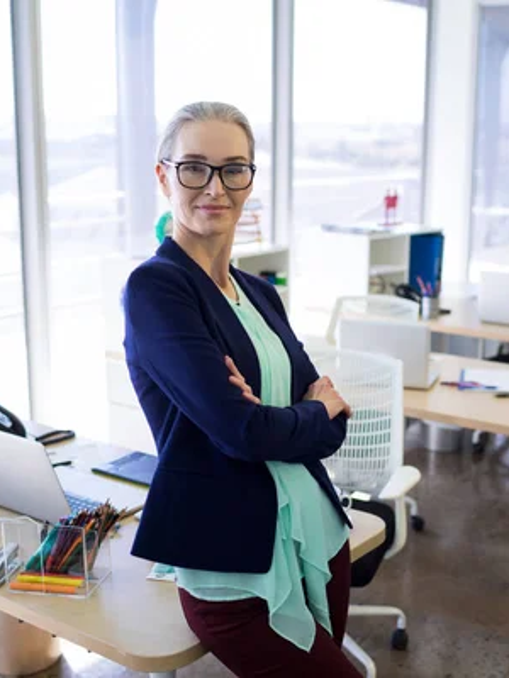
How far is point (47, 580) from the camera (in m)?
1.92
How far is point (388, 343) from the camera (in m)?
3.53
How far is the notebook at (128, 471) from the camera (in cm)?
262.3
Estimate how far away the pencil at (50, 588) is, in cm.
191.2
